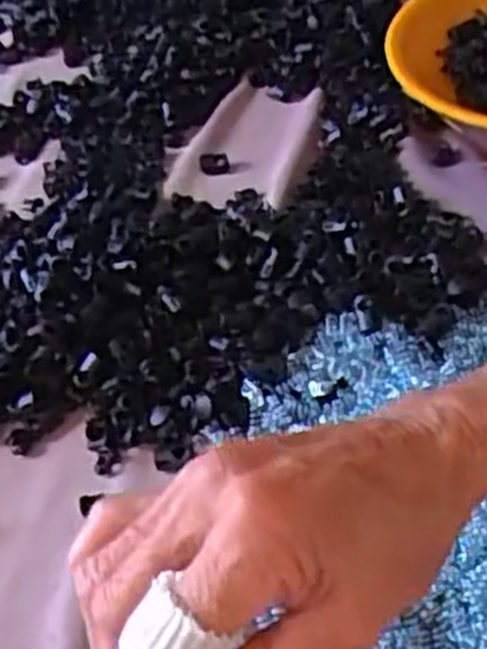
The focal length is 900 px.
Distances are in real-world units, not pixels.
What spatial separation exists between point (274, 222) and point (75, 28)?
0.369 meters

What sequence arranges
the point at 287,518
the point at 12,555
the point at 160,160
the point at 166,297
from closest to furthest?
1. the point at 287,518
2. the point at 12,555
3. the point at 166,297
4. the point at 160,160

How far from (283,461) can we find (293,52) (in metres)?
0.529

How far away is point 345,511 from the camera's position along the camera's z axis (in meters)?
0.232

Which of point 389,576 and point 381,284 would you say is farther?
point 381,284

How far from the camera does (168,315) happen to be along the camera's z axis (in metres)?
0.523

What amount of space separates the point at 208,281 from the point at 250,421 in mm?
104

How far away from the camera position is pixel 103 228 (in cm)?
58.0

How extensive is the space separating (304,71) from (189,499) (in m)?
0.515

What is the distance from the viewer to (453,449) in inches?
10.16

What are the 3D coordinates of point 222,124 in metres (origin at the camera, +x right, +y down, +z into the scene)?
(-0.014, -0.148, 0.674)

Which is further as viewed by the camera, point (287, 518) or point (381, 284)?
point (381, 284)

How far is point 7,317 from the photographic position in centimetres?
53.4

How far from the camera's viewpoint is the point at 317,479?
9.14 inches

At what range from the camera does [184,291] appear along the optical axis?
53.0cm

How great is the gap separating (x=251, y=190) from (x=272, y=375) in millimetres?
186

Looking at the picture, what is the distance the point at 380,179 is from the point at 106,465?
0.257 meters

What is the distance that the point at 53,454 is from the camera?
492 millimetres

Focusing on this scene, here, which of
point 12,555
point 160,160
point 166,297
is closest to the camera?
point 12,555

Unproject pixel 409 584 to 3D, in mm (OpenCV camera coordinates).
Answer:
(45, 71, 241)

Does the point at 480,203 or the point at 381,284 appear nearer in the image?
the point at 381,284

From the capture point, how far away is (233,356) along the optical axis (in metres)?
0.486

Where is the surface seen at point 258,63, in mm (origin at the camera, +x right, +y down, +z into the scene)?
(13, -206, 714)
